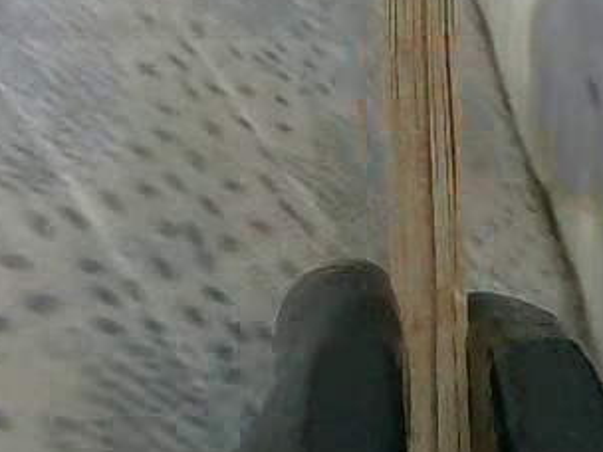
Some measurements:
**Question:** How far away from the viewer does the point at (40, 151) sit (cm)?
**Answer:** approx. 26 cm

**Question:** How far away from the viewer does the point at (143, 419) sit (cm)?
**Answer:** approx. 23 cm

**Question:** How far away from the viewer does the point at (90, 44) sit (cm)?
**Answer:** approx. 31 cm

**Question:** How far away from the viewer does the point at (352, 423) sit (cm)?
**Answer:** approx. 6 cm

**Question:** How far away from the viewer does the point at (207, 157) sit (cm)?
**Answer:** approx. 31 cm

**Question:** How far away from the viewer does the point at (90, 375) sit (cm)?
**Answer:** approx. 22 cm

